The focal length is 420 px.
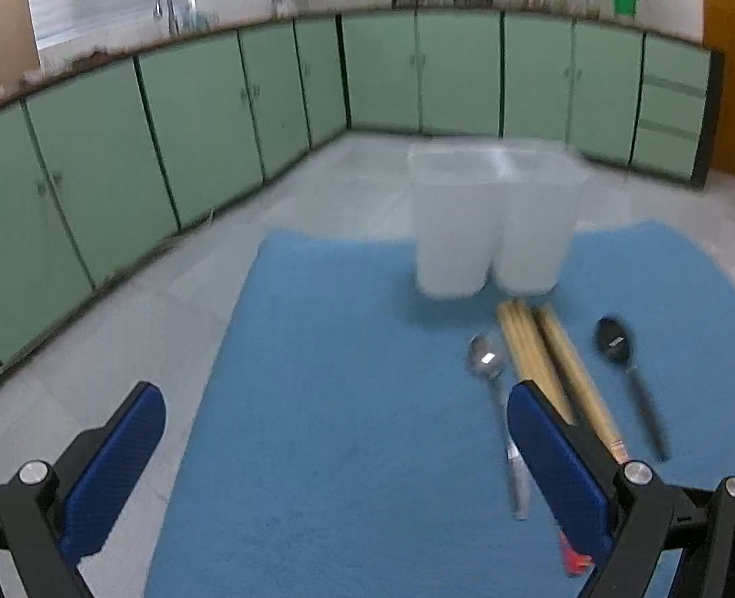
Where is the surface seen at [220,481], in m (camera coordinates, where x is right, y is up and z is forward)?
(-0.095, -0.123, 0.246)

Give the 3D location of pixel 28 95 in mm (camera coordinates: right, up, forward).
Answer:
(-953, 562, 774)

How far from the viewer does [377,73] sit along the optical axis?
7.057 feet

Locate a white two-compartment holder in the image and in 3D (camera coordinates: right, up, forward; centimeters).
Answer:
[493,218], at (10.1, 6.3, 31.5)

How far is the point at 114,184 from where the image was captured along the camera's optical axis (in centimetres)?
115.3

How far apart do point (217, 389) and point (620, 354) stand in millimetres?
332

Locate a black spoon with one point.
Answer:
(629,377)

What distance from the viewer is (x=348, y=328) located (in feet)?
1.168

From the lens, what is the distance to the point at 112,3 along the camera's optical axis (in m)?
1.275

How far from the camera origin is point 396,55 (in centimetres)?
203.3

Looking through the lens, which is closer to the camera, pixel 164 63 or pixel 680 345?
pixel 680 345

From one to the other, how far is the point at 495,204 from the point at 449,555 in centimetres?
24.6

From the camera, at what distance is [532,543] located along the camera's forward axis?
7.86 inches

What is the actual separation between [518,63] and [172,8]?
5.961 feet

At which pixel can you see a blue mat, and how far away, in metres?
(348, 437), 0.272 metres

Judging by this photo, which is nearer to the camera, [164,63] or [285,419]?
[285,419]

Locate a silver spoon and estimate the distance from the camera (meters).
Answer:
[518, 491], 0.229 meters

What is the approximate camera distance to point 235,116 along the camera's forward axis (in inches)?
60.95

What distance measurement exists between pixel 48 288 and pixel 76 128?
510mm

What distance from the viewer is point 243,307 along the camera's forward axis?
38.5 centimetres

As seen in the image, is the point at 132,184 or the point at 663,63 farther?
the point at 663,63
